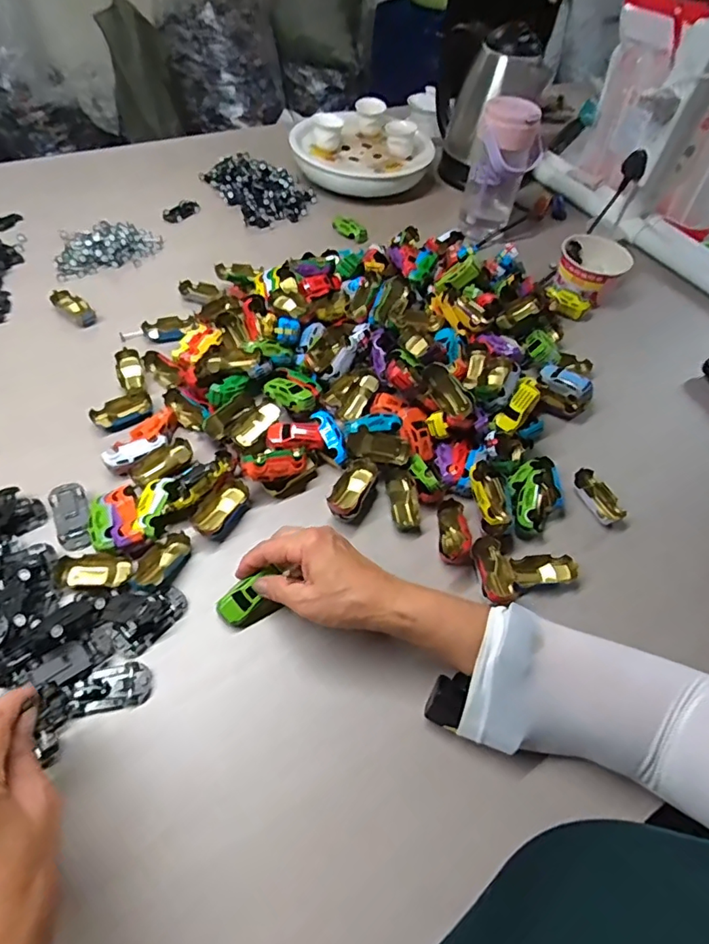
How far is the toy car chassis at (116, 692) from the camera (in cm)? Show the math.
Opposite edges: (67, 696), (153, 679)
True size ~ 6.9 cm
Size in the image = sqrt((153 - 67)**2 + (696 - 679)**2) = 88 px
Focal length ~ 510 px
Depth = focal length * true size / size in the image = 510 * 6.9 / 88 = 40.0 cm
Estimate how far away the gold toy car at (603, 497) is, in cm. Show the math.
Opposite edges: (577, 471), (619, 524)
True size ~ 7.1 cm
Size in the image = sqrt((619 - 577)**2 + (524 - 471)**2) = 68 px
Depth = focal length * true size / size in the image = 510 * 7.1 / 68 = 53.2 cm
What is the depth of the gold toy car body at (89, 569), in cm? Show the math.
Opposite edges: (54, 572), (134, 569)
True size ~ 7.1 cm
Size in the image = sqrt((134 - 54)**2 + (572 - 569)**2) = 80 px
Depth = focal length * true size / size in the image = 510 * 7.1 / 80 = 45.3 cm
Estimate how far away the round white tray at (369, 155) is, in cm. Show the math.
Opposite edges: (288, 140), (432, 164)
True size ~ 25.7 cm
Size in the image = sqrt((432 - 288)**2 + (164 - 140)**2) = 146 px
Depth = focal length * true size / size in the image = 510 * 25.7 / 146 = 89.8 cm
